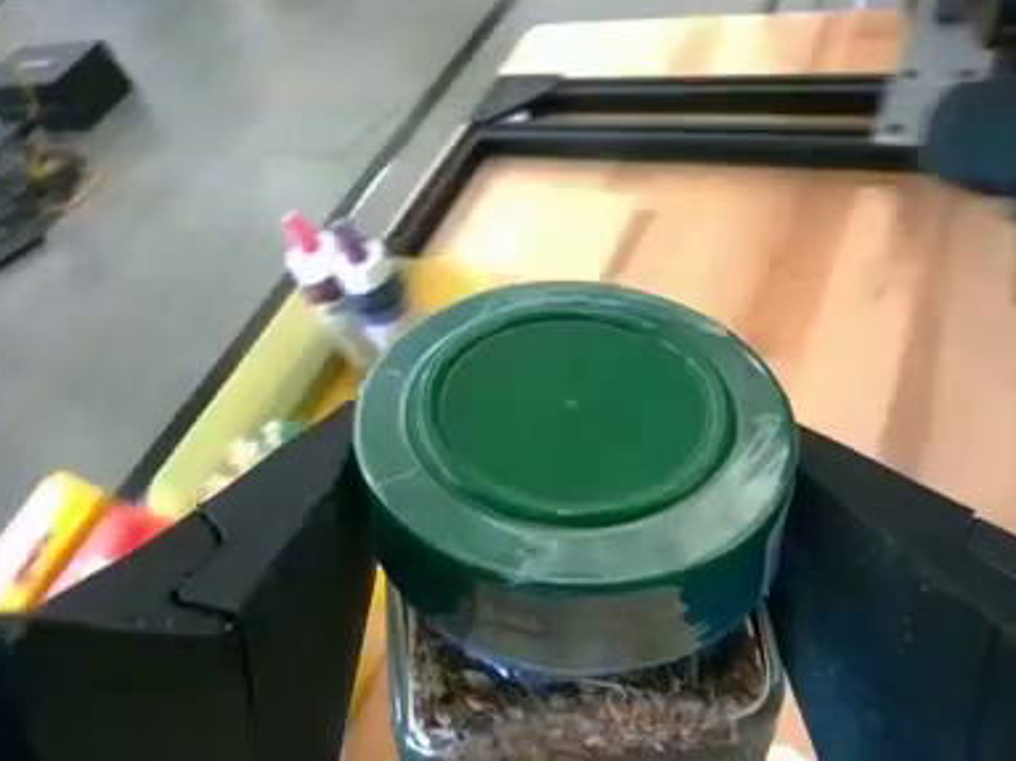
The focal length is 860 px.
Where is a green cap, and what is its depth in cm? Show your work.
Position in the image: (574, 428)
Edges: (367, 479), (791, 479)
Size in pixels = 791 - 367 = 424 px
Physical size ≈ 4.1 cm
Depth = focal length · physical size / size in pixels = 860 · 4.1 / 424 = 8.3 cm
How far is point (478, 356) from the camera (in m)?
0.097
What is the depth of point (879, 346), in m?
0.432
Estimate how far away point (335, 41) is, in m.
2.944
